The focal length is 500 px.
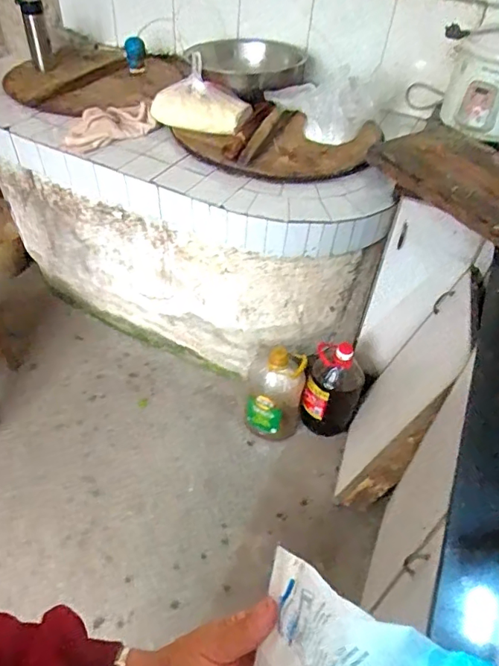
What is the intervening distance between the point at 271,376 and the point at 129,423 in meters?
0.50

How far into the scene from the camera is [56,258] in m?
1.71

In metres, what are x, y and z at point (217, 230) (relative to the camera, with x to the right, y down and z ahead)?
(-0.078, -0.253, 1.230)

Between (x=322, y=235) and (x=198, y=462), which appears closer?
(x=322, y=235)

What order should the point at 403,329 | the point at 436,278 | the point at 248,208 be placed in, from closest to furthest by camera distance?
the point at 248,208 → the point at 436,278 → the point at 403,329

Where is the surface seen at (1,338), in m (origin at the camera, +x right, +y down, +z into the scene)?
(-0.841, 0.019, 1.684)

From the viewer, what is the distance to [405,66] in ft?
5.16

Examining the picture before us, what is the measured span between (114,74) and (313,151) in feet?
2.37

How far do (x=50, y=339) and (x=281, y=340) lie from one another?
859 millimetres

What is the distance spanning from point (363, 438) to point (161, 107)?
3.617 ft

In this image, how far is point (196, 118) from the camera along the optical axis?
1.31 metres

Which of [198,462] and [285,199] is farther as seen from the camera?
[198,462]

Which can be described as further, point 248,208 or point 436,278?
point 436,278

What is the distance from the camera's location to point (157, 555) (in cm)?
132.5

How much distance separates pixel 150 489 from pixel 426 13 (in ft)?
5.15

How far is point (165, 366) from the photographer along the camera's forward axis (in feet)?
5.78

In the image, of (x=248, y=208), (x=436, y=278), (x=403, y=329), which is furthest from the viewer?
(x=403, y=329)

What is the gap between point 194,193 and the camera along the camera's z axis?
3.818ft

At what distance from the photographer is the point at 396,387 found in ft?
4.77

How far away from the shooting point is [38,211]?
1594 millimetres

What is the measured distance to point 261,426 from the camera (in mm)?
1506

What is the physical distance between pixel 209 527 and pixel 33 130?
1205 mm

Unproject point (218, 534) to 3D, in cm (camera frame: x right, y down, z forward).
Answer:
(-8.5, 55.5, 136.9)
